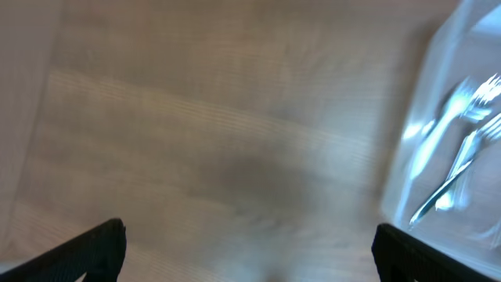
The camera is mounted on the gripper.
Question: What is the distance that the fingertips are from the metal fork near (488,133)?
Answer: 44.2 cm.

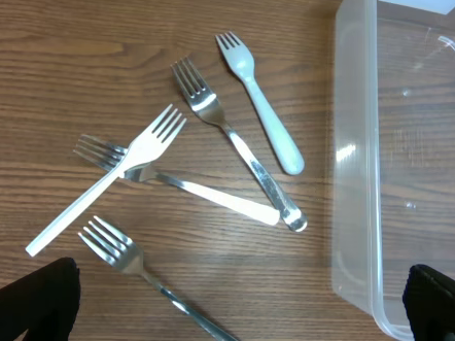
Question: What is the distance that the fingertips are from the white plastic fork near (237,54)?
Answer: 26.8 cm.

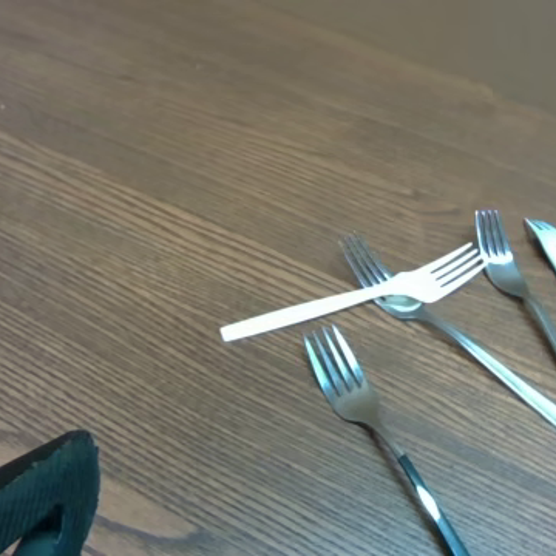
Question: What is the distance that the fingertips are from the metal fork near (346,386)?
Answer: 16.7 cm.

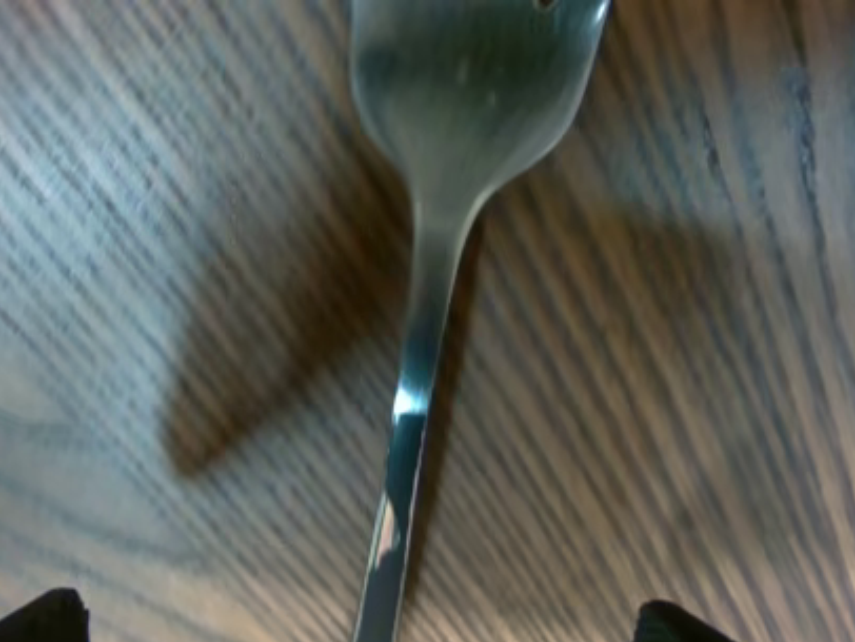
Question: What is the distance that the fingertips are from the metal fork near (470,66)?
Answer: 7.2 cm.

